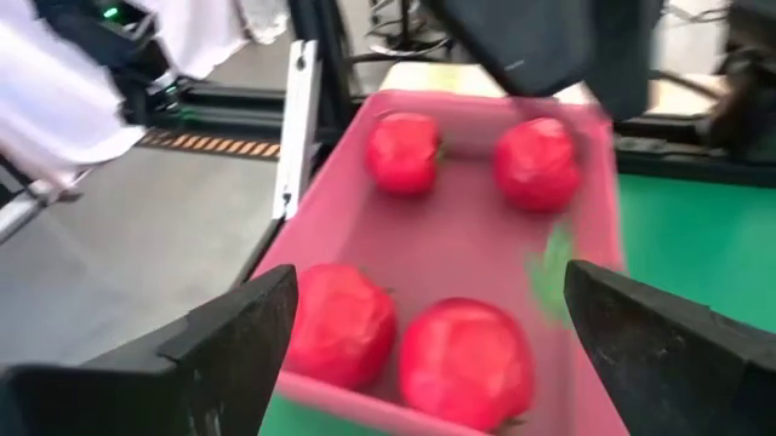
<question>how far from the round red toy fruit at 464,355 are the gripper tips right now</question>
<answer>9.4 cm.</answer>
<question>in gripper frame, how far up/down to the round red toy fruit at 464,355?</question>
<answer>Down by 7.1 cm.</answer>
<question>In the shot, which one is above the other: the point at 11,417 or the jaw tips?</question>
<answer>The jaw tips.</answer>
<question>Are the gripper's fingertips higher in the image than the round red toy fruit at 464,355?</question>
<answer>Yes.</answer>
